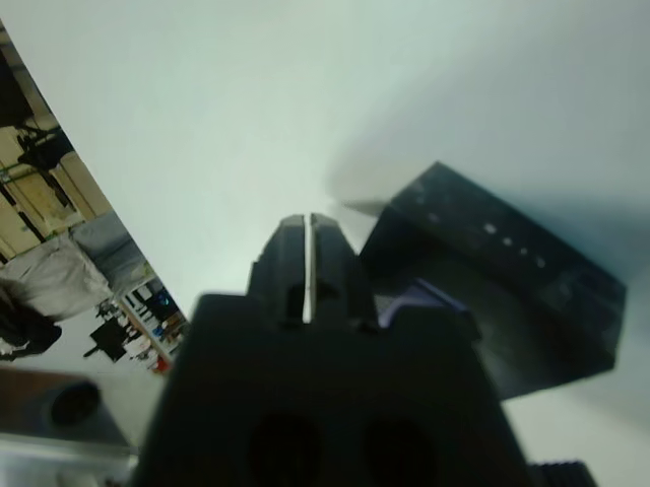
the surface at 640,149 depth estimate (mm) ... 54
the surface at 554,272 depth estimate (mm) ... 72
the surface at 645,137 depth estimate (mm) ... 53
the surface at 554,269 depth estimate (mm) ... 72
